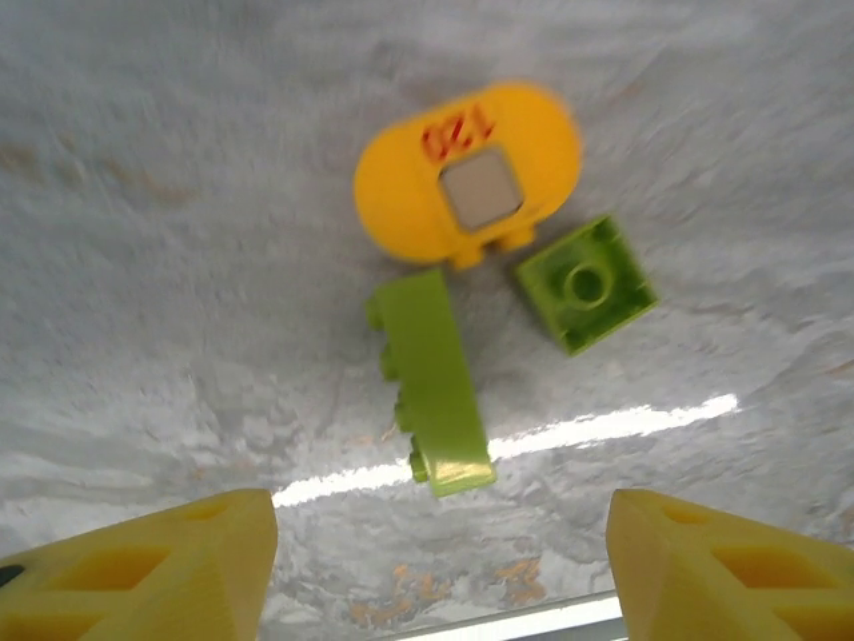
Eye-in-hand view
claw alignment to the small green square brick at x=585, y=283 (millimeters) ... 43 to the right, then 14 up
the small green square brick at x=585, y=283 ahead of fingertips along the gripper's pointing direction (millimeters) ... 78
forward distance from the gripper tips along the approach axis to the long green brick at x=430, y=381 (millimeters) ... 56
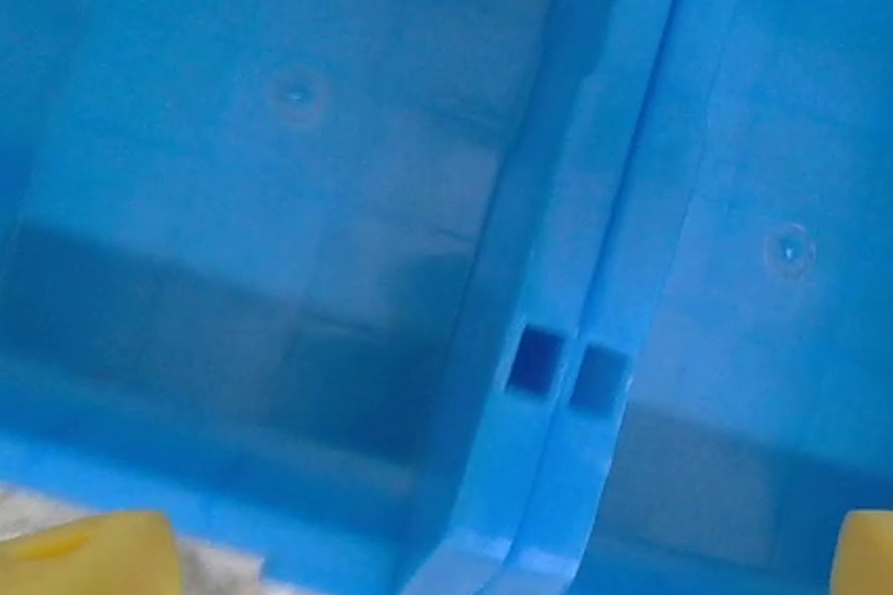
claw alignment to the divider at x=599, y=160 (millimeters) ... 15 to the right, then 27 up
the divider at x=599, y=160 ahead of fingertips along the gripper's pointing direction (millimeters) ... 57
